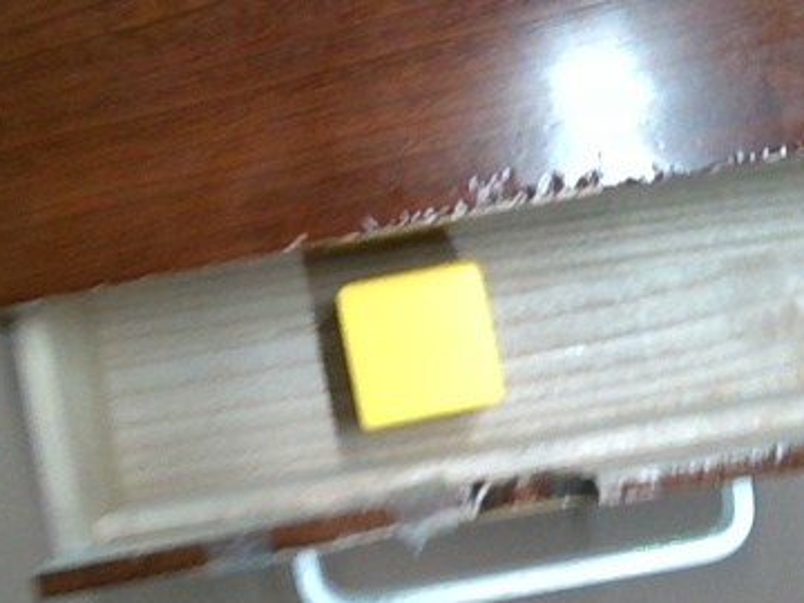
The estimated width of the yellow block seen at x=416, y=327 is 0.050 m.
